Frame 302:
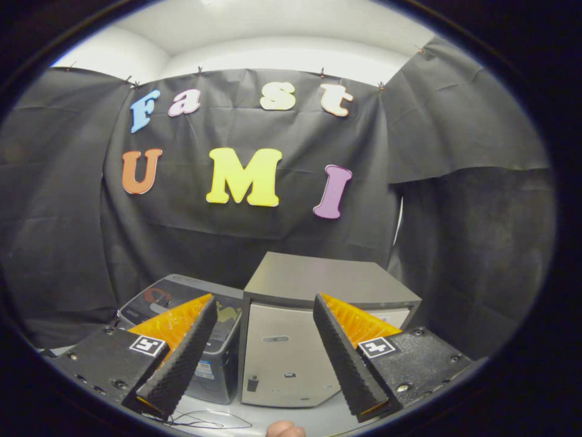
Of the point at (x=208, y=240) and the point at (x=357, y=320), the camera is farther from the point at (x=208, y=240).
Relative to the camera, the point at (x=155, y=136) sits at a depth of 484 millimetres.
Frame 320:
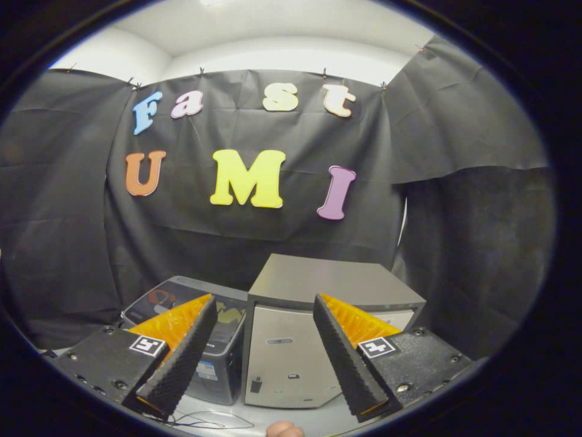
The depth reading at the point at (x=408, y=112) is 386 millimetres.
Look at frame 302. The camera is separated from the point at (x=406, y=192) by 475 millimetres.
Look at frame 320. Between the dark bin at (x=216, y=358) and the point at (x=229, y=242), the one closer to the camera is the dark bin at (x=216, y=358).
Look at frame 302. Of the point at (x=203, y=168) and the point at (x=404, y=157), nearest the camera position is the point at (x=404, y=157).
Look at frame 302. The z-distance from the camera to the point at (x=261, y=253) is 526 millimetres.
